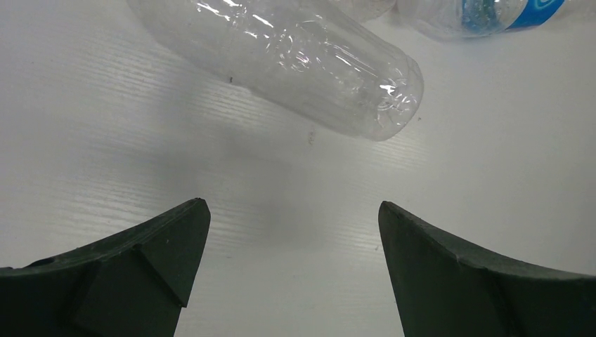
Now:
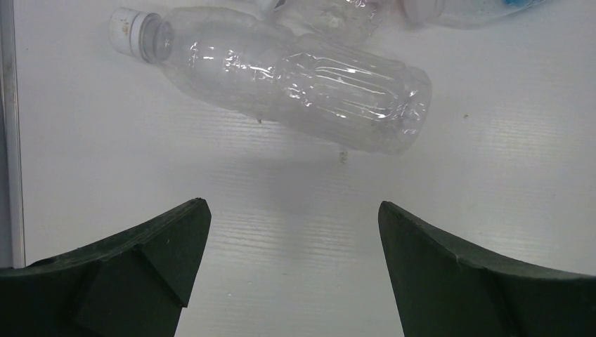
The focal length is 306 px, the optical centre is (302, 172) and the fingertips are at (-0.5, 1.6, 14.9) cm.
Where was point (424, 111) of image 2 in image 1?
[415, 103]
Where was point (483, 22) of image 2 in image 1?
[448, 38]
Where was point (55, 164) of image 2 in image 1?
out of view
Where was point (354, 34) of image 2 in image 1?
[366, 12]
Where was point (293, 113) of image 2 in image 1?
[287, 81]
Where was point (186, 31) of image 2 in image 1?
out of view
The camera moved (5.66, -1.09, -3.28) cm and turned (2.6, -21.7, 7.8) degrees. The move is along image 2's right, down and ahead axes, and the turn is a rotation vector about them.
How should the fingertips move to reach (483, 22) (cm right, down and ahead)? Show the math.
In image 1: (448, 38)
Lens distortion: small
Without the rotation = (448, 38) rotated by (-2.6, 21.7, -7.8) degrees = (597, -16)
Disparity in x = 597 - 483 = 114 px
Pixels from centre = 597 - 302 = 295 px
Depth = (focal length * move right - pixels from centre * move ahead) / disparity = (306 * 5.66 - 295 * (-3.28)) / 114 = (1731.96 - (-967.6)) / 114 = 2699.56 / 114 = 23.7 cm
Right of the camera ~ 14.3 cm
Down from the camera ~ -11.8 cm
From the fingertips = (right, down, depth) - fingertips = (14.3, -11.8, 23.7) - (-0.5, 1.6, 14.9) = (14.8, -13.4, 8.8) cm
Would closing now pinch that exact spot? no
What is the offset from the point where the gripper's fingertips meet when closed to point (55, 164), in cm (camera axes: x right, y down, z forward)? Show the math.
In image 1: out of view, so can't triangulate
Depth ~ 25.1 cm
Right of the camera ~ -20.5 cm
Down from the camera ~ -0.6 cm
From the fingertips = (right, down, depth) - fingertips = (-20.5, -0.6, 25.1) - (-0.5, 1.6, 14.9) = (-20.0, -2.2, 10.2) cm
Would closing now pinch that exact spot? no
